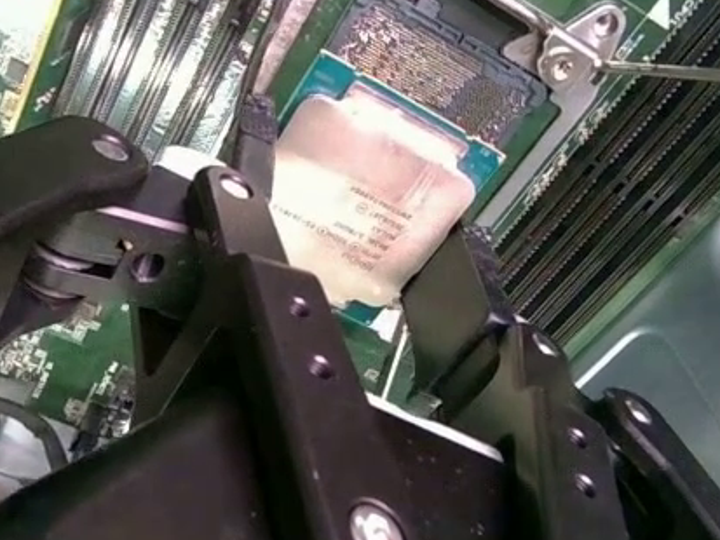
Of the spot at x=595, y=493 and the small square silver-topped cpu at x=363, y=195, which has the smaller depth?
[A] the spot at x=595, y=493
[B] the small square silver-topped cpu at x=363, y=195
[A] the spot at x=595, y=493
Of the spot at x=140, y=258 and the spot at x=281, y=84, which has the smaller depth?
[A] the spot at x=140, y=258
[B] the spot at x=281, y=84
[A] the spot at x=140, y=258
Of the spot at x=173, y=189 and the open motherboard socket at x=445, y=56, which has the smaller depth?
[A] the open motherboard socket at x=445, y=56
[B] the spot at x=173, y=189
[B] the spot at x=173, y=189
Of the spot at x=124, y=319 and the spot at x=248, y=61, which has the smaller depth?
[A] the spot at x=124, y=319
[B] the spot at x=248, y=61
[B] the spot at x=248, y=61
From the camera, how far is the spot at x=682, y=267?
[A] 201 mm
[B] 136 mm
[A] 201 mm
